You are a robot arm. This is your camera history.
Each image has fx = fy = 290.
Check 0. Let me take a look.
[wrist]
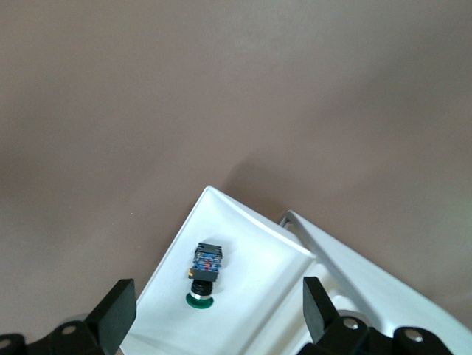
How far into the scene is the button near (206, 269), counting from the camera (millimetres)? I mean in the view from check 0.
365 mm
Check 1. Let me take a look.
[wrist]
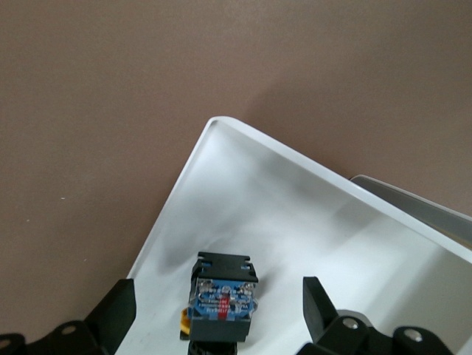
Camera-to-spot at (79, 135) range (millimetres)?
221 mm
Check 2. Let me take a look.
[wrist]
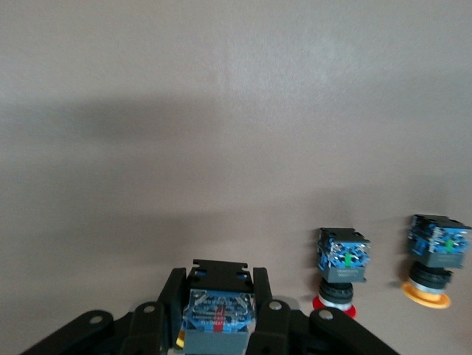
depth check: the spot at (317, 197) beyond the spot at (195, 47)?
Yep
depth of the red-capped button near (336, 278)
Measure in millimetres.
240 mm
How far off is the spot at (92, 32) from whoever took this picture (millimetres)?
195 mm
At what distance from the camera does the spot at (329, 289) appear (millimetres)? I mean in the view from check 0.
291 mm
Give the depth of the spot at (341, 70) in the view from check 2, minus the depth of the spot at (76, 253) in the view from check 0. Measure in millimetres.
-243 mm
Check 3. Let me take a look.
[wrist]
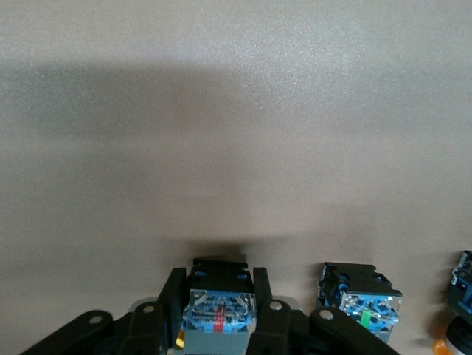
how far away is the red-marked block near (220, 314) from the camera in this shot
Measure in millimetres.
143 mm
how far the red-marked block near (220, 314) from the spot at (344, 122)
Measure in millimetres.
114 mm
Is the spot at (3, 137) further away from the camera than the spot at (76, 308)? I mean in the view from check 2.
Nope
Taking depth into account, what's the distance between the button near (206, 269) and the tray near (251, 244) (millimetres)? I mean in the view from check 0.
70 mm
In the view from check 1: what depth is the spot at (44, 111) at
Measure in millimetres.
214 mm
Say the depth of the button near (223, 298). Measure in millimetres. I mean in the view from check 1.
151 mm
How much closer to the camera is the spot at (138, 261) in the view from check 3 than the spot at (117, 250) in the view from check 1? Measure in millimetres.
90 mm
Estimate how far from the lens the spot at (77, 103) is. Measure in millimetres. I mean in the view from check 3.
129 mm
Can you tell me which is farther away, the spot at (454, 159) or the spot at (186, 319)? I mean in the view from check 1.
The spot at (454, 159)
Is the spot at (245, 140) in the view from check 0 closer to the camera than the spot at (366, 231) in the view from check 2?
Nope
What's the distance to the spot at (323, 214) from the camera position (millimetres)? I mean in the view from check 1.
172 mm
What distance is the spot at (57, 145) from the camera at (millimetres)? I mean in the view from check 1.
221 mm
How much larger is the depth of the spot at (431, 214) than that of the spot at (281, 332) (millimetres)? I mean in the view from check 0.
111 mm
